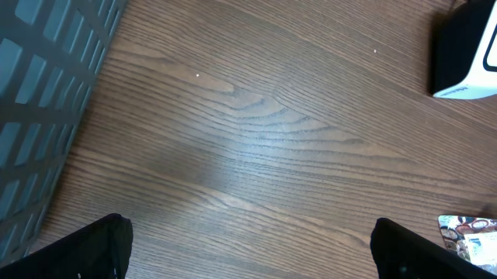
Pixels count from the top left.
With respect to the gripper tips, the lateral displacement of the grey basket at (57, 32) is 10 cm left.
The axial distance from the jaws to the grey basket is 8 cm.
To be aimed dead at the grey basket, I should move in my camera view up.
